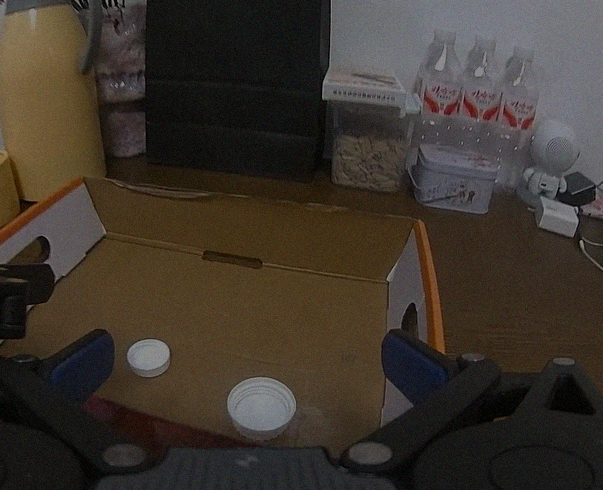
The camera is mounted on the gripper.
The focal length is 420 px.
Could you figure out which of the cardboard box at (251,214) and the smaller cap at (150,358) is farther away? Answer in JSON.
{"result": "cardboard box"}
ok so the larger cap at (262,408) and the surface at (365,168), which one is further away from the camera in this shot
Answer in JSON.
{"result": "surface at (365,168)"}
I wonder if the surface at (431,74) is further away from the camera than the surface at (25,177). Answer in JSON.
{"result": true}
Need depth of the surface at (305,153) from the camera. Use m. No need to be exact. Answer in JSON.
{"result_m": 0.54}
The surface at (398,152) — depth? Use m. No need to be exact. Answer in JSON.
{"result_m": 0.52}
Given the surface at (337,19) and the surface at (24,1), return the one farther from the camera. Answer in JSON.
{"result": "surface at (337,19)"}
